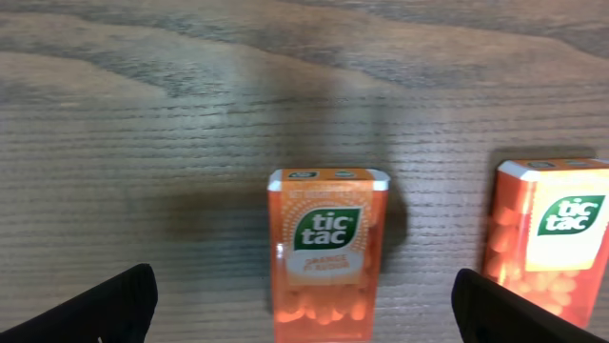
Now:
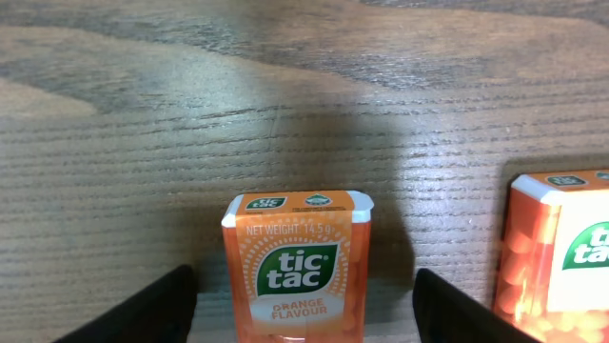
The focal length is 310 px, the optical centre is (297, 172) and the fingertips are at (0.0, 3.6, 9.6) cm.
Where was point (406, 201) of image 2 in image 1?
[413, 180]
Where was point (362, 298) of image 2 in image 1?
[376, 259]
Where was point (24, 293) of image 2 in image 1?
[87, 251]
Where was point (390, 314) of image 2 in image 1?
[395, 278]
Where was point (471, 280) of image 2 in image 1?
[465, 250]
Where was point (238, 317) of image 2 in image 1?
[274, 269]
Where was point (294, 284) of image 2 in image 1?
[324, 241]
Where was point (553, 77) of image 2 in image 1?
[531, 83]
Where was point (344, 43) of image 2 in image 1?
[370, 48]
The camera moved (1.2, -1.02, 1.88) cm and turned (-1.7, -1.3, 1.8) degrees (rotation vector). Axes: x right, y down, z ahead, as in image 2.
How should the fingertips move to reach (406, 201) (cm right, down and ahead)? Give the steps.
Same point in image 1: (413, 180)
Lens distortion: small
With the camera's turn undone = (413, 180) rotated by (1.7, 1.3, -1.8) degrees = (421, 167)
Shift in y = 167 - 201 = -34 px
Pixels from centre = 167 - 172 = -5 px
Depth = (focal length · move down - pixels from centre · move ahead) / shift = (310 · (-1.02) - (-5) · 1.88) / (-34) = (-316.2 - (-9.4)) / (-34) = -306.8 / (-34) = 9.0 cm
Right of the camera = (x - centre x) · depth / focal length = (406 - 297) · 9.0 / 310 = 3.2 cm
Down from the camera = (y - centre y) · depth / focal length = (201 - 172) · 9.0 / 310 = 0.8 cm
From the fingertips = (right, down, depth) - fingertips = (3.2, 0.8, 9.0) - (0.0, 3.6, 9.6) = (3.2, -2.8, -0.6) cm
Between the fingers? no
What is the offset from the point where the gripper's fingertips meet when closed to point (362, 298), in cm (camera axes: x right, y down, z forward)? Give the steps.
Same point in image 1: (376, 259)
Lens distortion: small
With the camera's turn undone = (376, 259) rotated by (1.7, 1.3, -1.8) degrees = (385, 247)
Shift in y = 247 - 298 = -51 px
Pixels from centre = 247 - 172 = 75 px
Depth = (focal length · move down - pixels from centre · move ahead) / shift = (310 · (-1.02) - 75 · 1.88) / (-51) = (-316.2 - 141) / (-51) = -457.2 / (-51) = 9.0 cm
Right of the camera = (x - centre x) · depth / focal length = (362 - 297) · 9.0 / 310 = 1.9 cm
Down from the camera = (y - centre y) · depth / focal length = (298 - 172) · 9.0 / 310 = 3.7 cm
From the fingertips = (right, down, depth) - fingertips = (1.9, 3.7, 9.0) - (0.0, 3.6, 9.6) = (1.9, 0.1, -0.6) cm
Between the fingers? yes
